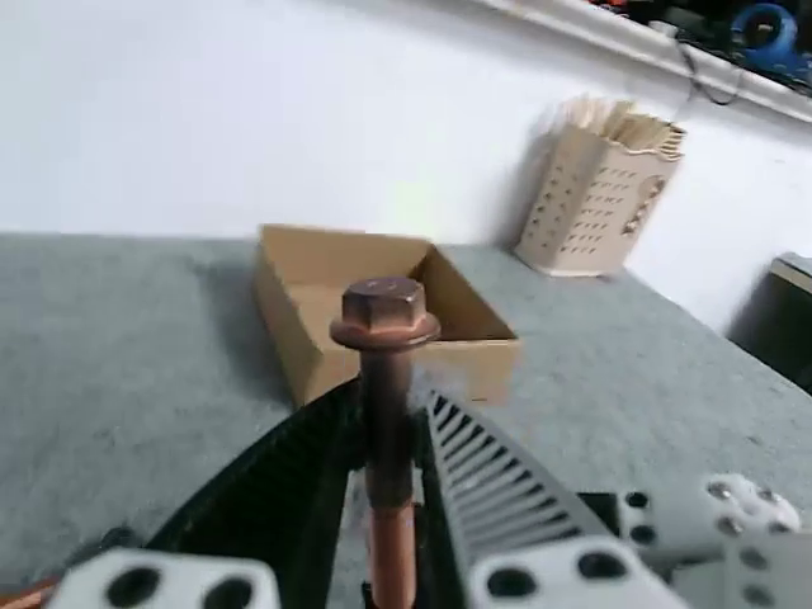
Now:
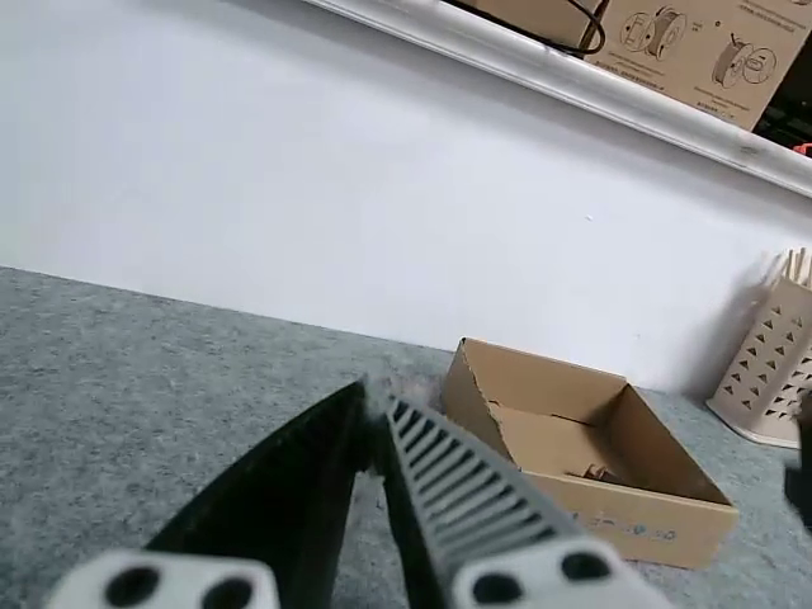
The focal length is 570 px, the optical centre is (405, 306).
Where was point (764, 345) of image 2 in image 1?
[557, 189]
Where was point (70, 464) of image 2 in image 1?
out of view
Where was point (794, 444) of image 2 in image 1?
[587, 273]
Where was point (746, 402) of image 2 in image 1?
[544, 244]
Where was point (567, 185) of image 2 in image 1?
[352, 45]
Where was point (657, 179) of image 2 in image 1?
[442, 31]
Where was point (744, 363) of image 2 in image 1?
[541, 208]
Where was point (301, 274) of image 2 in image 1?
[64, 176]
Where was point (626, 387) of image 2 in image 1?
[430, 250]
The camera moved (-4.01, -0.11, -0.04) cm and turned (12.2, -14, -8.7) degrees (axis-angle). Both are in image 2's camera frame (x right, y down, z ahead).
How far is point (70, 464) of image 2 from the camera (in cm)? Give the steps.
Match in image 1: out of view, so can't triangulate
Depth ≈ 27.4 cm
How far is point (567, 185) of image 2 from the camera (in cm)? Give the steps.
Match in image 1: (352, 45)
Lens distortion: small
With the camera's turn undone = (352, 45) rotated by (-12.2, 14, 8.7) degrees = (520, 184)
Parallax in x = 520 - 567 = -47 px
Pixels from centre = 520 - 405 = 115 px
Depth = (focal length × move right - pixels from centre × move ahead) / parallax = (570 × (-4.01) - 115 × (-0.04)) / (-47) = (-2285.7 - (-4.6)) / (-47) = -2281.1 / (-47) = 48.5 cm
